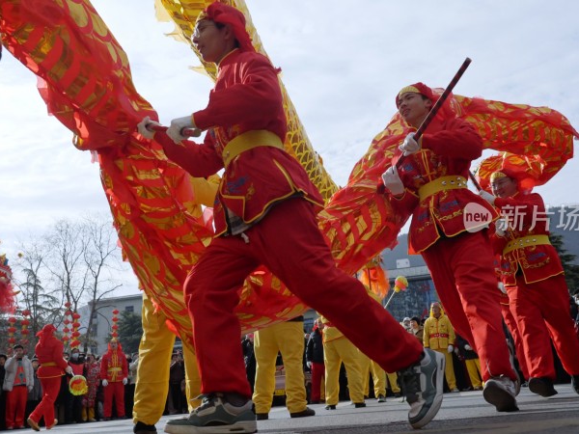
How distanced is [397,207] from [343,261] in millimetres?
602

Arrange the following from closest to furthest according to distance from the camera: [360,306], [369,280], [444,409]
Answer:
1. [360,306]
2. [444,409]
3. [369,280]

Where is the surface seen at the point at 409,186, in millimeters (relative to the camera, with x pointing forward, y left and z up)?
(4646, -781, 198)

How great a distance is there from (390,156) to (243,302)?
1.65m

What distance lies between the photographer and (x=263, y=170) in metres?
3.06

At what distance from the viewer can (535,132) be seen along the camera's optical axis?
5.56m

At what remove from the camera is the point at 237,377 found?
294cm

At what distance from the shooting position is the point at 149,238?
3.87 m

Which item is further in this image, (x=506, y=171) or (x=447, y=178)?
(x=506, y=171)

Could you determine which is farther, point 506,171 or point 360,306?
point 506,171

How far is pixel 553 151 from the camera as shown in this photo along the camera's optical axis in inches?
226

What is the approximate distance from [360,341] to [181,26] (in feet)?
10.4

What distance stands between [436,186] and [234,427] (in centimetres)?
224

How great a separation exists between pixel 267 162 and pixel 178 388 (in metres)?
12.9

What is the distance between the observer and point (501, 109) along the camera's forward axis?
541 cm

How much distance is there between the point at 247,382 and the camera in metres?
3.02

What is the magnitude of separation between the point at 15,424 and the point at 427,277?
747 inches

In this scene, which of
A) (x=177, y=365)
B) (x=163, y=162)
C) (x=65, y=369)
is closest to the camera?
(x=163, y=162)

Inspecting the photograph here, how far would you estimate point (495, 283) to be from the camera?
13.6 feet

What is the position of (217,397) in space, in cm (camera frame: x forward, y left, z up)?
(291, 29, -73)

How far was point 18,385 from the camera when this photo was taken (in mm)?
13709

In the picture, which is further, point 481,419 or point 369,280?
point 369,280

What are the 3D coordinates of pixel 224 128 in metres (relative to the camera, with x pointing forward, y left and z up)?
(3.27, 0.30, 0.40)
